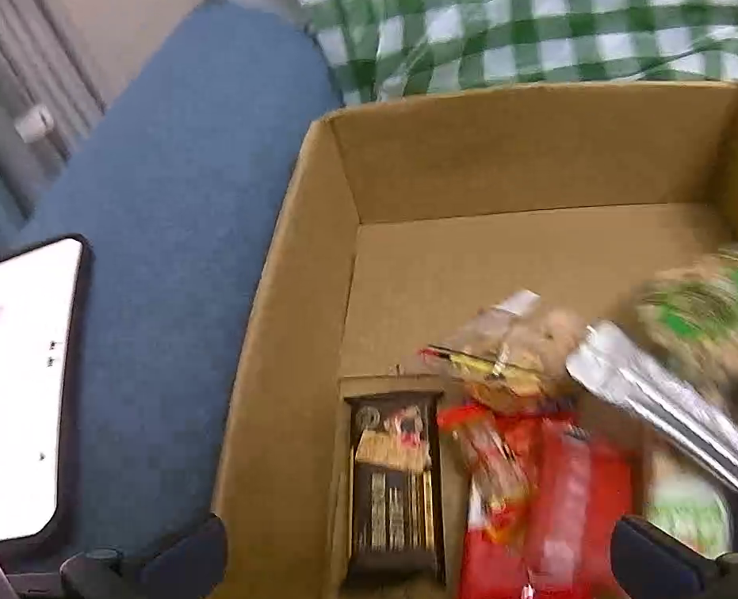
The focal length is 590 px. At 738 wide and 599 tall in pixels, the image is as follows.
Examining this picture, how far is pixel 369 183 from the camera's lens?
40.6 cm

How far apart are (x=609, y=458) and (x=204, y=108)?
329 mm

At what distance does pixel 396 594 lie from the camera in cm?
25.7

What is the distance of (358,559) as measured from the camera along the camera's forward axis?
25.7 centimetres

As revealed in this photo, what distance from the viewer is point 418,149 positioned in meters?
0.38

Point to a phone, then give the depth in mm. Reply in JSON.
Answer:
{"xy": [3, 394], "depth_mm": 214}

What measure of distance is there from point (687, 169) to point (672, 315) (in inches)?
5.89

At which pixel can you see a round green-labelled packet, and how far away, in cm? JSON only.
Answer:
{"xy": [716, 315], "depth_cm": 25.5}

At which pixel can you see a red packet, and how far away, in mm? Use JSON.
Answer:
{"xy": [542, 538], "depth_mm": 233}

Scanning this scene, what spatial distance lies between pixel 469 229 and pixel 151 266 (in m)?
0.22

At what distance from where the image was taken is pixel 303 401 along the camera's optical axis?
29.6 cm

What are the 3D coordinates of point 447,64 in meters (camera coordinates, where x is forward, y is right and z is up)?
(0.532, 0.070, 0.227)

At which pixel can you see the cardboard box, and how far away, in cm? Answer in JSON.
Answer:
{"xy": [296, 291], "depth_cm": 30.6}

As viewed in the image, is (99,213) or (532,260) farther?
(532,260)

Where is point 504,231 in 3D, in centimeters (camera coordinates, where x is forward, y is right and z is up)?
(39.8, 9.2, 4.8)

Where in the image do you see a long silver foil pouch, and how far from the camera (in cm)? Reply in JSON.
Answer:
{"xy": [684, 426], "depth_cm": 23.5}

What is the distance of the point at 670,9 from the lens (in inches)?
19.01

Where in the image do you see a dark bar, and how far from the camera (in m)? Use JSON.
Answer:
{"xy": [395, 482], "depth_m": 0.278}

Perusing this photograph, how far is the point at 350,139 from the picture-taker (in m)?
0.38

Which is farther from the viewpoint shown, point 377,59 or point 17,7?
point 17,7

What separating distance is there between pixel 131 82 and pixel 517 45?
0.36 m

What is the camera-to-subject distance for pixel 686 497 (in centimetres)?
22.2

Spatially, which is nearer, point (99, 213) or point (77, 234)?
point (77, 234)
